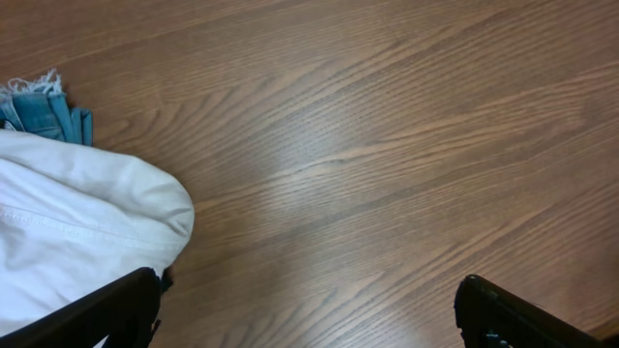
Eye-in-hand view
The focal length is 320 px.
Between point x=415, y=255 and point x=504, y=294, what's the distance? Report lengths in centimetres. 35.8
Between point x=154, y=265 and point x=112, y=110, what's the distance? Report lengths in centimetres. 20.2
Between the shorts @ x=78, y=222 and point x=482, y=178, what's the distance? Report lengths in centimetres. 46.7
Between point x=268, y=253 and point x=331, y=32, what's the distance? Report lengths in centimetres. 29.8
Depth-wise, which is further back, the shorts @ x=78, y=222 or point x=482, y=178? point x=482, y=178
